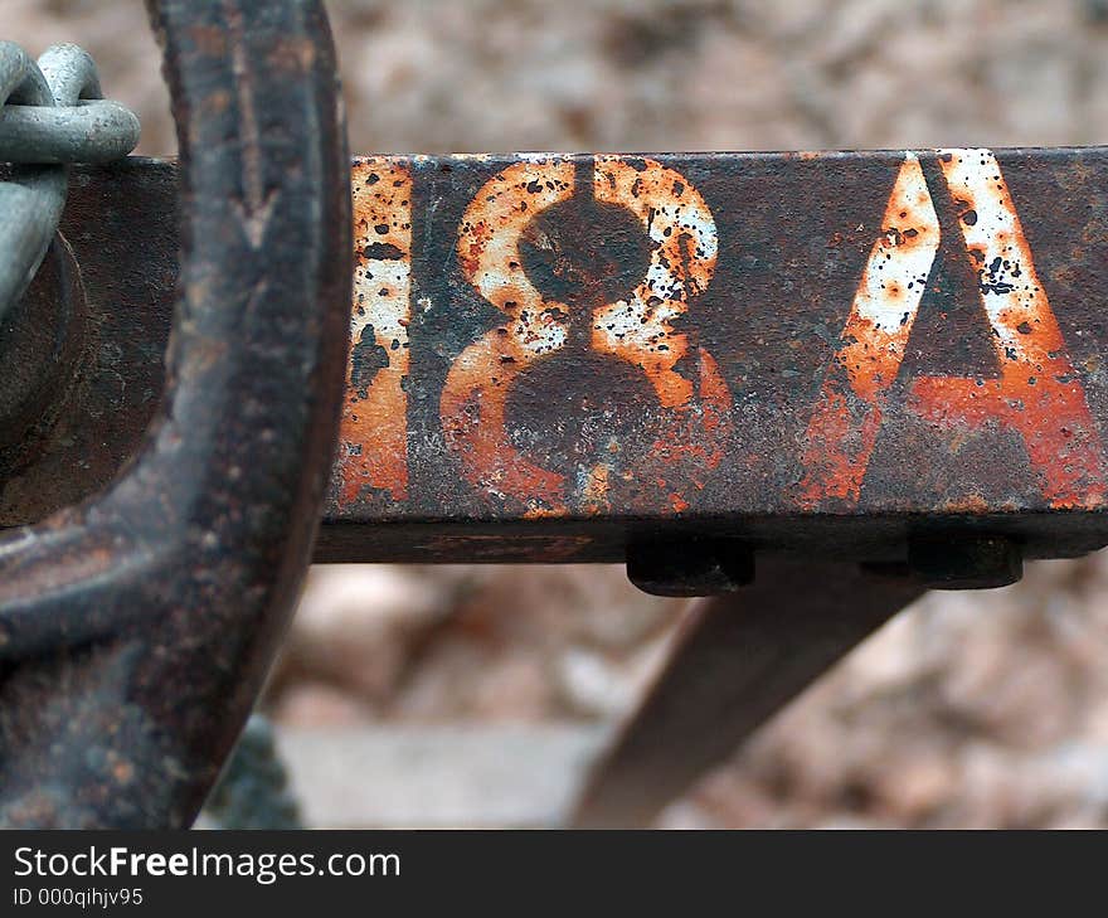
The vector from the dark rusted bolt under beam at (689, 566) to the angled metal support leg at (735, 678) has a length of 13.2 cm.
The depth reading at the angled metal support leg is 41.4 cm.
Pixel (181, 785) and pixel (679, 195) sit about 11.3 cm from each other.
